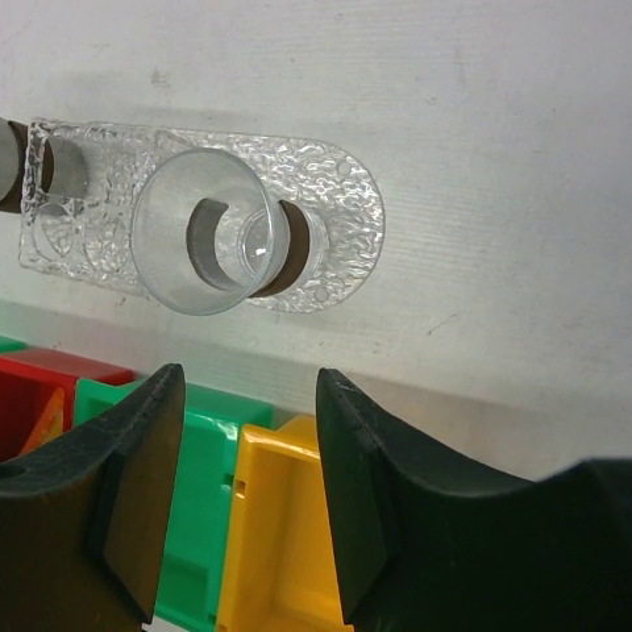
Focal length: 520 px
The Euclidean distance from the gripper fingertips to the orange bin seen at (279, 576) is 276 millimetres.
